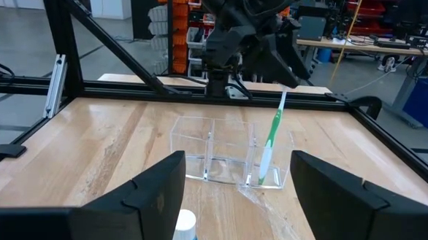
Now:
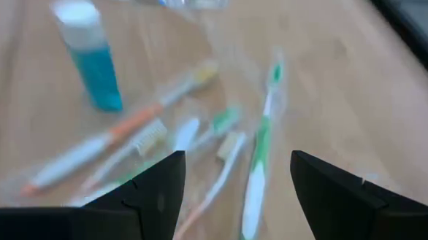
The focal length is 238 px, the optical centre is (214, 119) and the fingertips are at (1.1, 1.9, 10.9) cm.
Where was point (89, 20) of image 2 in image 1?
[191, 226]
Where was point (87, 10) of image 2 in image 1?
[191, 218]
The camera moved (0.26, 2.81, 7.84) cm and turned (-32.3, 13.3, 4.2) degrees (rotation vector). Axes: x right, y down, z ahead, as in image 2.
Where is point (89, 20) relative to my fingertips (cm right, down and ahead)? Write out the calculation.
Same point in image 1: (191, 226)
Lens distortion: small
Without the rotation = (191, 226) rotated by (32.3, -13.3, -4.2) degrees = (139, 90)
Disparity in y = 90 - 20 = 70 px
Pixels from centre = 90 - 119 = -29 px
Depth = (focal length · move down - pixels from centre · move ahead) / disparity = (238 · 2.81 - (-29) · 7.84) / 70 = (668.78 - (-227.36)) / 70 = 896.14 / 70 = 12.8 cm
Right of the camera = (x - centre x) · depth / focal length = (89 - 214) · 12.8 / 238 = -6.7 cm
Down from the camera = (y - centre y) · depth / focal length = (20 - 119) · 12.8 / 238 = -5.3 cm
Offset = (right, down, depth) - fingertips = (-6.7, -5.3, 12.8) - (1.1, 1.9, 10.9) = (-7.8, -7.2, 1.9) cm
Would the fingertips close on that exact spot? no
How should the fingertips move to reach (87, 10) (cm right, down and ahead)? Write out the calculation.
Same point in image 1: (191, 218)
Lens distortion: small
Without the rotation = (191, 218) rotated by (32.3, -13.3, -4.2) degrees = (137, 82)
Disparity in y = 82 - 10 = 72 px
Pixels from centre = 82 - 119 = -37 px
Depth = (focal length · move down - pixels from centre · move ahead) / disparity = (238 · 2.81 - (-37) · 7.84) / 72 = (668.78 - (-290.08)) / 72 = 958.86 / 72 = 13.3 cm
Right of the camera = (x - centre x) · depth / focal length = (87 - 214) · 13.3 / 238 = -7.1 cm
Down from the camera = (y - centre y) · depth / focal length = (10 - 119) · 13.3 / 238 = -6.1 cm
Offset = (right, down, depth) - fingertips = (-7.1, -6.1, 13.3) - (1.1, 1.9, 10.9) = (-8.2, -8.0, 2.4) cm
Would the fingertips close on that exact spot? no
